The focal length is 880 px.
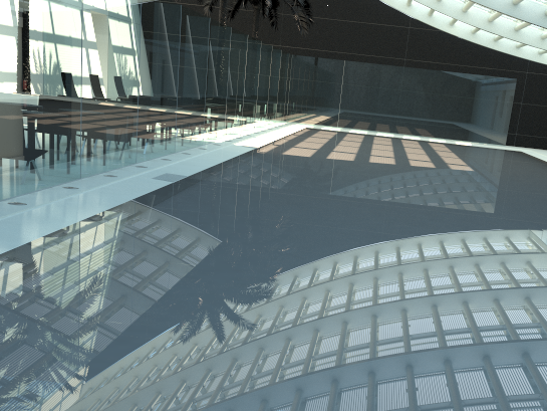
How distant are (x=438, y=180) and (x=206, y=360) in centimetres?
1417

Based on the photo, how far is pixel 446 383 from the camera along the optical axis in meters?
4.92

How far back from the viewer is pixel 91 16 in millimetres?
12448

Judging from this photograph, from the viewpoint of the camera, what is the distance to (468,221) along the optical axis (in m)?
12.4

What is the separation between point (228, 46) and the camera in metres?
23.0

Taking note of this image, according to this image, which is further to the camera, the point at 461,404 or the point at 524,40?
the point at 524,40

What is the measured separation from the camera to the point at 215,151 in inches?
777

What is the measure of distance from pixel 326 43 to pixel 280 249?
3161cm

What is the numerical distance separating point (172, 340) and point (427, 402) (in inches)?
64.2

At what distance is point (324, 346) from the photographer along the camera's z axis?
5469 mm

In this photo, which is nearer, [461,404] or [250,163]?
[461,404]

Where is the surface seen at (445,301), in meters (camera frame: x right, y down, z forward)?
(1.39, 0.76, 7.09)

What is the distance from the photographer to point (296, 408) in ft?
14.1

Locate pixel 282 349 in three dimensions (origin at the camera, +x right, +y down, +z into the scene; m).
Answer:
(0.05, 0.86, 5.32)

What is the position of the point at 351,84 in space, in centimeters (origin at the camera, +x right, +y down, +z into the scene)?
(326, -482, 3825)

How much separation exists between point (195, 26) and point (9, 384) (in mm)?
15297

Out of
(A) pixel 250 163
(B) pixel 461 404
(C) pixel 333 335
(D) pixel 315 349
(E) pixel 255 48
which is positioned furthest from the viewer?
(E) pixel 255 48

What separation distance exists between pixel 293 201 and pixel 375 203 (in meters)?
1.46

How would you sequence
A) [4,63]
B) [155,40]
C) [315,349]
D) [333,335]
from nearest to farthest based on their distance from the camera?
1. [315,349]
2. [333,335]
3. [4,63]
4. [155,40]

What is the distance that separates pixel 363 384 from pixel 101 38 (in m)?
9.20

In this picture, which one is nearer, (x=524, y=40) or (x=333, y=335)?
(x=333, y=335)

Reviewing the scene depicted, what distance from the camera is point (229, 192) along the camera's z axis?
42.4 feet

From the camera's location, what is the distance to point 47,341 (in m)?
5.05
